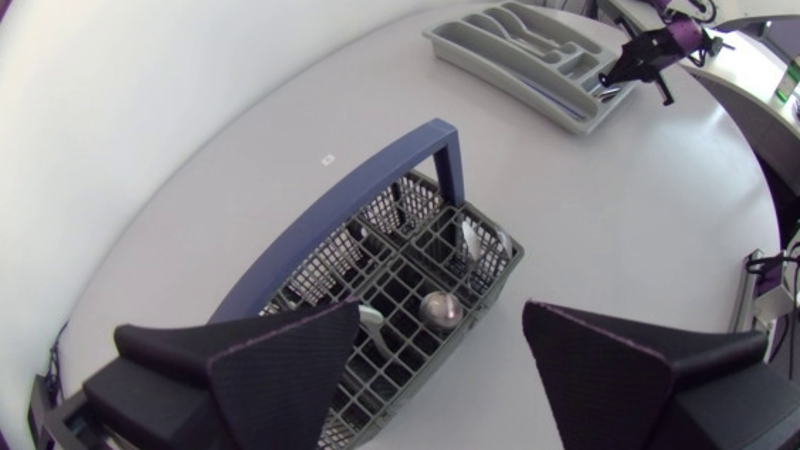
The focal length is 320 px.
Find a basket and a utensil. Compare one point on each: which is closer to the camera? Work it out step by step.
Basket: pixel (386, 257), depth ≈ 24.1 cm
Utensil: pixel (440, 307), depth ≈ 19.9 cm
Comparison: 19.9 < 24.1
Answer: utensil
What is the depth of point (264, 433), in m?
0.049
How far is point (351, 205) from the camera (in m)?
0.150
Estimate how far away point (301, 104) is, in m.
0.519
